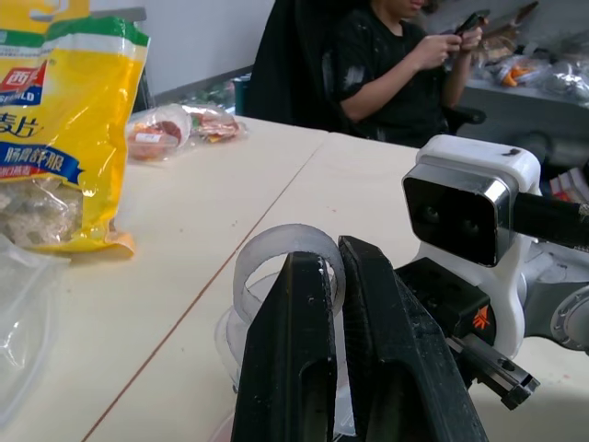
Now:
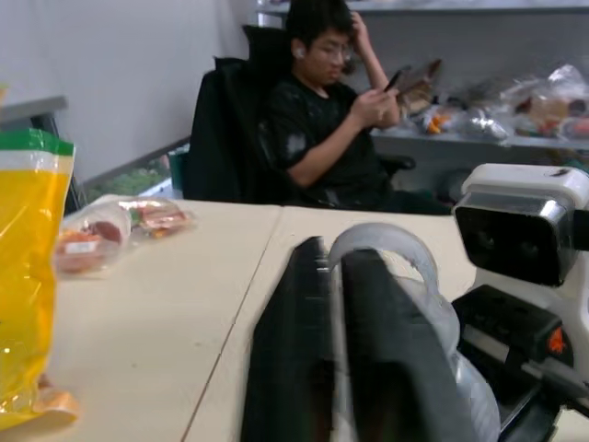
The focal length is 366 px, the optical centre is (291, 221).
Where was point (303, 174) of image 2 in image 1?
[355, 108]
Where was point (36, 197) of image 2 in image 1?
[116, 78]
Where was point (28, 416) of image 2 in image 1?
[101, 244]
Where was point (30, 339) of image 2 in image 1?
[105, 190]
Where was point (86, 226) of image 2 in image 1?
[153, 121]
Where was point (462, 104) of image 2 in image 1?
[550, 56]
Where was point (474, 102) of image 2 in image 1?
[565, 55]
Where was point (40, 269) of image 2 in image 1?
[116, 137]
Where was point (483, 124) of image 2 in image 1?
[568, 81]
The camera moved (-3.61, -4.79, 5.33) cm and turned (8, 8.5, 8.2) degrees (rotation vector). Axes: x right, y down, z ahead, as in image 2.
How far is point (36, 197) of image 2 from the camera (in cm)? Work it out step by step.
In image 1: (116, 78)
Lens distortion: small
With the camera's turn undone = (116, 78) rotated by (-8, -8.5, -8.2) degrees = (36, 155)
Parallax in y = 155 - 197 = -42 px
Pixels from centre = 155 - 221 = -66 px
Depth = (focal length * move down - pixels from centre * move ahead) / parallax = (366 * (-4.79) - (-66) * 5.33) / (-42) = (-1753.14 - (-351.78)) / (-42) = -1401.36 / (-42) = 33.4 cm
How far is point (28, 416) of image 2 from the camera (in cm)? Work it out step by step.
In image 1: (101, 244)
Lens distortion: small
With the camera's turn undone = (101, 244) rotated by (-8, -8.5, -8.2) degrees = (30, 336)
Parallax in y = 336 - 416 = -80 px
Pixels from centre = 336 - 221 = 115 px
Depth = (focal length * move down - pixels from centre * move ahead) / parallax = (366 * (-4.79) - 115 * 5.33) / (-80) = (-1753.14 - 612.95) / (-80) = -2366.09 / (-80) = 29.6 cm
